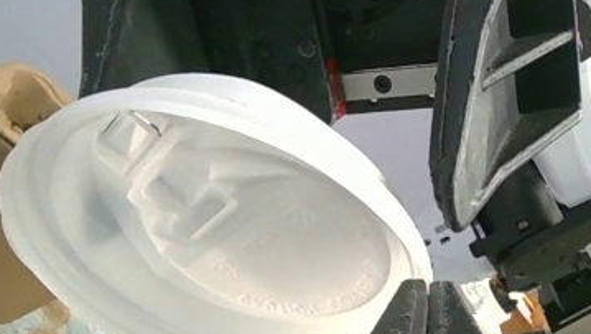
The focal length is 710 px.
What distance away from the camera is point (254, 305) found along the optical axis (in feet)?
0.57

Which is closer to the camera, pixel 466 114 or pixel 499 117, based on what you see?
pixel 466 114

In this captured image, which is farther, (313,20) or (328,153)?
(313,20)

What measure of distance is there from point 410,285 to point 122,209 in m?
0.07

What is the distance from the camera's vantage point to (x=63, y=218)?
0.16 meters

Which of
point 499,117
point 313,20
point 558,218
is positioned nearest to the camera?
point 499,117

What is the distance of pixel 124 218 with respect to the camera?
16.8 centimetres

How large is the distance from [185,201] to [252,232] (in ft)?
0.05

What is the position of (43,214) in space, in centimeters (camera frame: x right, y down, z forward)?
(-5.1, 1.0, 16.0)

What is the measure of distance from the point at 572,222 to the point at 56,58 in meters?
0.59

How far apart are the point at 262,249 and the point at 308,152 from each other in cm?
4.8

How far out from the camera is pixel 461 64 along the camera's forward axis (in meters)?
0.15

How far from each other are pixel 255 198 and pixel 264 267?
0.02 m

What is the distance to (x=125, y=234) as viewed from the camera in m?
0.17

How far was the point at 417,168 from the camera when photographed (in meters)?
0.89

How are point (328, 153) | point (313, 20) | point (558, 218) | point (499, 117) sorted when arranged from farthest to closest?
1. point (558, 218)
2. point (313, 20)
3. point (499, 117)
4. point (328, 153)

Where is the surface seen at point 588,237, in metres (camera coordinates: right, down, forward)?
(0.221, 0.053, 0.505)

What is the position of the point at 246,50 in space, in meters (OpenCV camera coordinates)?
(-0.014, -0.037, 0.233)

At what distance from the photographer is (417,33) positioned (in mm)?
224

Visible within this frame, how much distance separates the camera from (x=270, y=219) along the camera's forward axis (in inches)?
6.37

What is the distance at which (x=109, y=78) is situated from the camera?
0.19m

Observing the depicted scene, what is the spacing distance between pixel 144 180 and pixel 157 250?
0.063 ft

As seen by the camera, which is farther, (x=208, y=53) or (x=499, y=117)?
(x=208, y=53)
